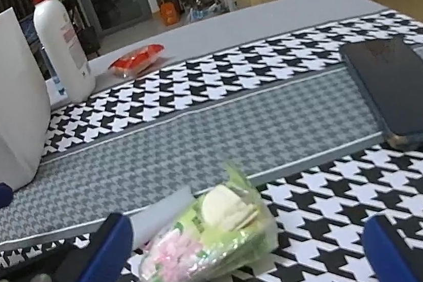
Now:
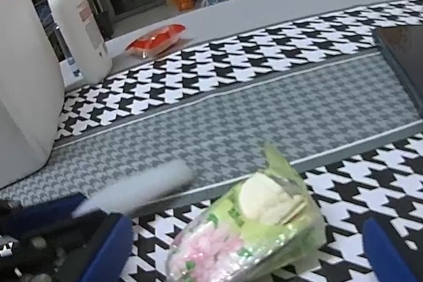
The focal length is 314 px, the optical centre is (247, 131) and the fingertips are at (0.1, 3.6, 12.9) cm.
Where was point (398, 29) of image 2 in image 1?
[366, 44]
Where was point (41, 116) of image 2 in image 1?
[29, 135]
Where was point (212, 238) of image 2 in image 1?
[177, 243]
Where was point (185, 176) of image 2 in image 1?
[158, 189]
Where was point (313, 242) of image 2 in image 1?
[266, 247]
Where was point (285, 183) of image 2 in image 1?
[244, 194]
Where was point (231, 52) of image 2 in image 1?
[206, 71]
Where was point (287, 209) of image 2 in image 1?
[241, 217]
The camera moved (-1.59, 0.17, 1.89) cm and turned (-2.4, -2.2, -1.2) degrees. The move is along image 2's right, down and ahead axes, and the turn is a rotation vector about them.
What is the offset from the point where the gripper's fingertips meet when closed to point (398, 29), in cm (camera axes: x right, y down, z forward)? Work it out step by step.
Same point in image 1: (366, 44)
Lens distortion: too large to triangulate
Estimated depth ≈ 28.2 cm
Right of the camera ≈ 15.6 cm
Down from the camera ≈ -10.4 cm
From the fingertips = (right, down, depth) − fingertips = (15.6, -10.4, 28.2) − (0.1, 3.6, 12.9) = (15.5, -14.0, 15.3) cm
Between the fingers? no
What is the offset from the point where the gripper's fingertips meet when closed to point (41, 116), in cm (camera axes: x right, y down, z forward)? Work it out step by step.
Same point in image 1: (29, 135)
Lens distortion: too large to triangulate
Estimated depth ≈ 27.3 cm
Right of the camera ≈ -21.3 cm
Down from the camera ≈ -1.6 cm
From the fingertips = (right, down, depth) − fingertips = (-21.3, -1.6, 27.3) − (0.1, 3.6, 12.9) = (-21.4, -5.2, 14.4) cm
Between the fingers? no
